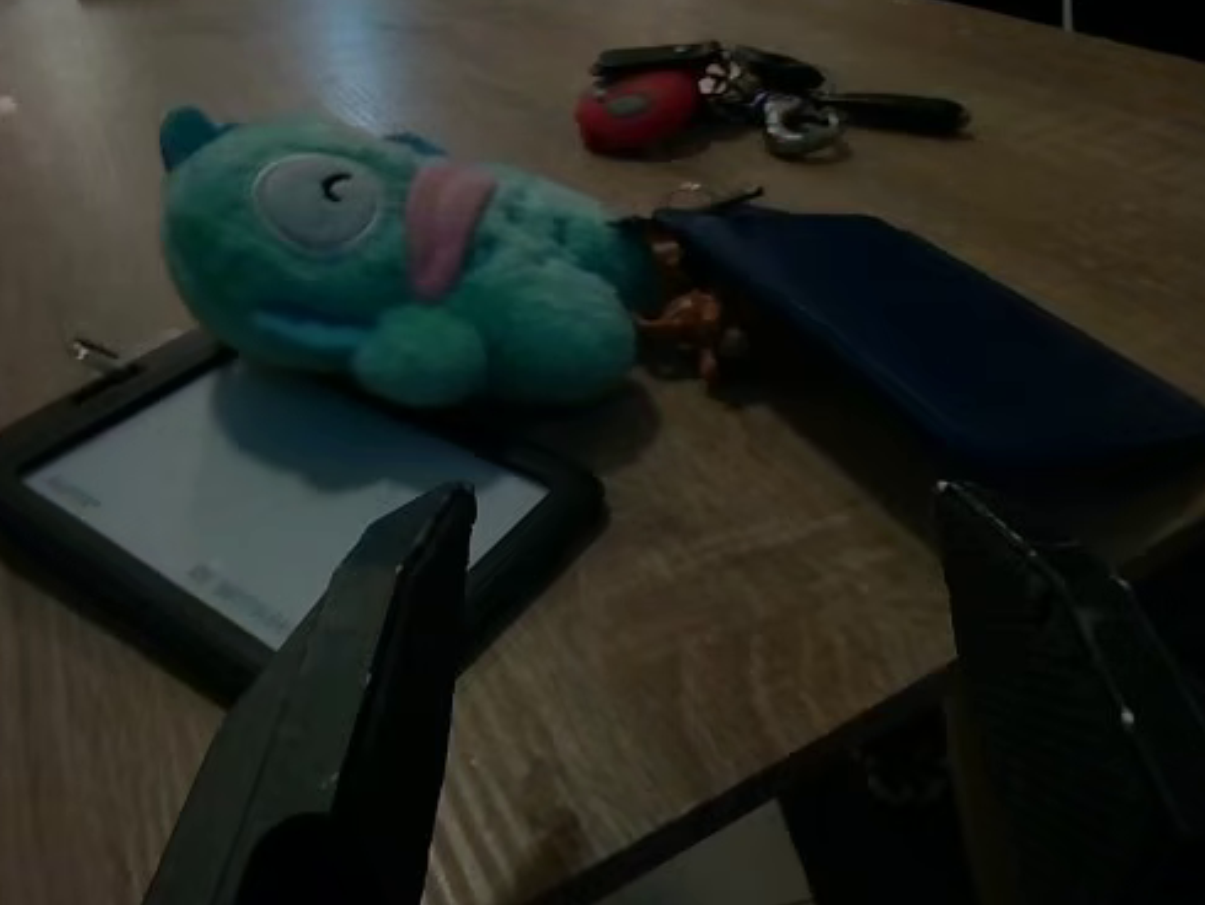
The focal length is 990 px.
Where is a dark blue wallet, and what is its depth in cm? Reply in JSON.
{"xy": [938, 347], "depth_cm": 19.3}
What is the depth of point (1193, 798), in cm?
6.5
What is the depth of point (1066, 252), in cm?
26.9
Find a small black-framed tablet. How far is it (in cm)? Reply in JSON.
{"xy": [264, 497], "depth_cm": 17.9}
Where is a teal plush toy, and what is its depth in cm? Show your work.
Location: (399, 264)
Edges: (163, 196), (633, 340)
Apparent span = √((633 − 163)² + (340 − 196)²) = 492 px
Real span ≈ 9.5 cm
Depth = focal length × real span / apparent span = 990 × 9.5 / 492 = 19.1 cm
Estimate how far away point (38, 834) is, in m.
0.131
